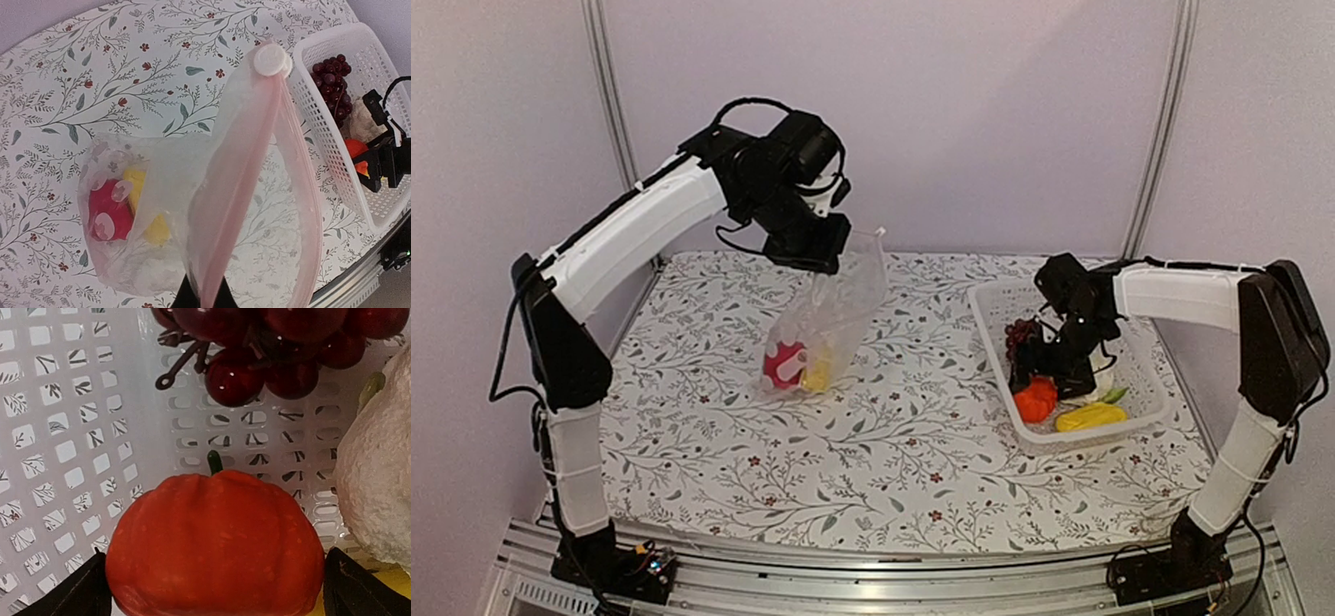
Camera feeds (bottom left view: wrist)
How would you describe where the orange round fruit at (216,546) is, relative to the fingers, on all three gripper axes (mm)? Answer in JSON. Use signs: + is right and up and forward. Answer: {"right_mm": -1, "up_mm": 27, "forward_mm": -12}
